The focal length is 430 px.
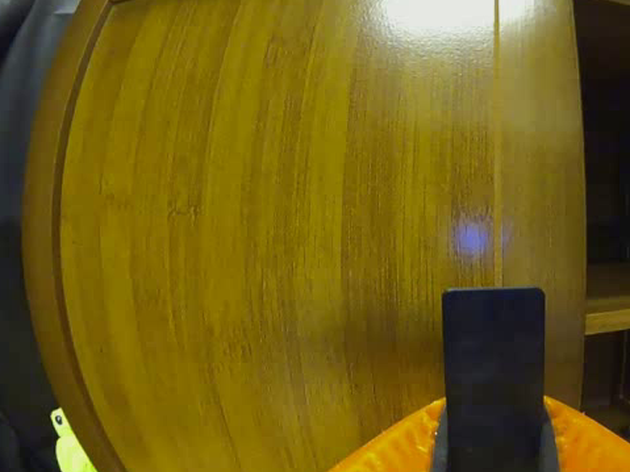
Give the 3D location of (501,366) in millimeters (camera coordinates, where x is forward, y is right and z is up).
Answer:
(114, 54, -47)

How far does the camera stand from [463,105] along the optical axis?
0.154m

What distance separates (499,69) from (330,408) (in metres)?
0.177

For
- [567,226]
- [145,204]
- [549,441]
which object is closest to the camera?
[549,441]

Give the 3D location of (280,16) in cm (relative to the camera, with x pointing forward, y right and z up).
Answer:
(17.1, -2.5, 11.0)

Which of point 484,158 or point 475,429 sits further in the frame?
point 484,158

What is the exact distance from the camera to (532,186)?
148 mm

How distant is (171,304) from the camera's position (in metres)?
0.177

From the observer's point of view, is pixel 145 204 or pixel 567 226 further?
pixel 145 204

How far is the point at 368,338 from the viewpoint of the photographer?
16.2 centimetres

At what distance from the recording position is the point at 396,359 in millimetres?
160

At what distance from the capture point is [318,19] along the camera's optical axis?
0.553 ft

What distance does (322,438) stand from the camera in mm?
166

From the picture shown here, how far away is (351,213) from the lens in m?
0.163

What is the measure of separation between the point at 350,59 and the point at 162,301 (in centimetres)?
14.0

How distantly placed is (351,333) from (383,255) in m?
0.037

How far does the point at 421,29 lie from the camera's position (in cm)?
15.8

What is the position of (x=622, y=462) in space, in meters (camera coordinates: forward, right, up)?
(0.073, 0.070, -0.071)

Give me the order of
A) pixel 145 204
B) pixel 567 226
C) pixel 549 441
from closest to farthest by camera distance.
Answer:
pixel 549 441, pixel 567 226, pixel 145 204

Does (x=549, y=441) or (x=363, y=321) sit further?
(x=363, y=321)

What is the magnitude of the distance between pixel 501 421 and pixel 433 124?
127mm

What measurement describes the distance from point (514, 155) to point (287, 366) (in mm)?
135
